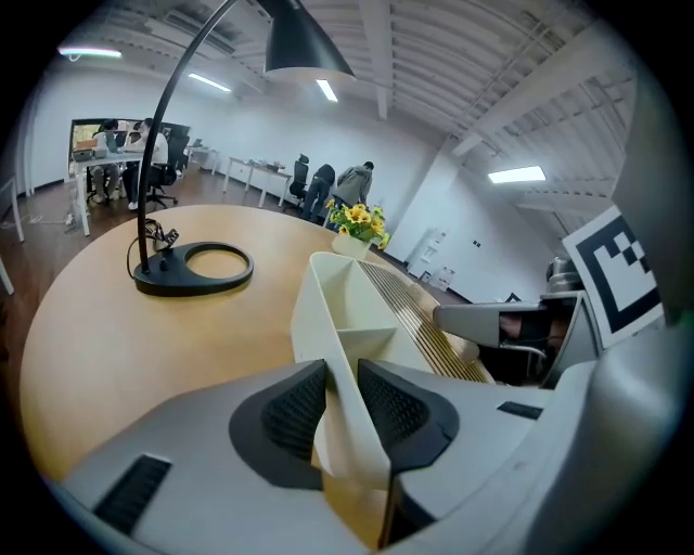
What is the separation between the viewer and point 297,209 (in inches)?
129.72

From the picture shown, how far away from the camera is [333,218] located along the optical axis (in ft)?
1.656

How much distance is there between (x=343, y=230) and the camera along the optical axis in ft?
1.636

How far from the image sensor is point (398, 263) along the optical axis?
3335 mm

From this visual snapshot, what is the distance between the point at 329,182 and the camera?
2.370 m

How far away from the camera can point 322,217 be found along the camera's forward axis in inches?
121.18

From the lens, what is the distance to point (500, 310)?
82mm
